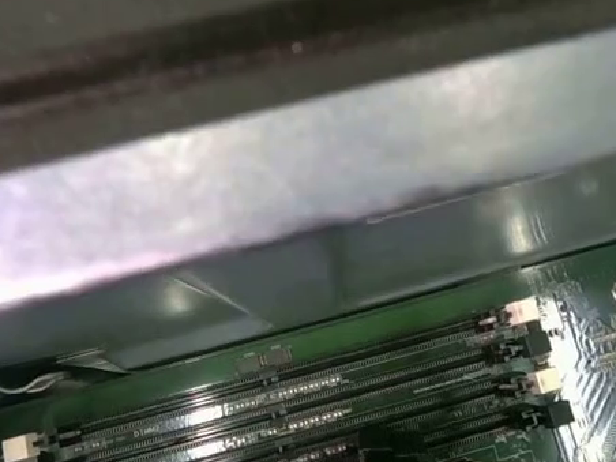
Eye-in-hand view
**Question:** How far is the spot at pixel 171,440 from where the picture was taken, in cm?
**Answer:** 16.9 cm

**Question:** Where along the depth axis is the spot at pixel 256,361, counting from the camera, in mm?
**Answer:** 173 mm

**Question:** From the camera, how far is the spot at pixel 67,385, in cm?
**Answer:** 17.5 cm

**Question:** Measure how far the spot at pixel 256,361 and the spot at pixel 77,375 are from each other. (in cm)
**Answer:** 5.4 cm

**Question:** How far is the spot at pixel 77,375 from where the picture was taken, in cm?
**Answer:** 16.9 cm

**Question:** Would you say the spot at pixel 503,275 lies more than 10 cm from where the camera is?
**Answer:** Yes

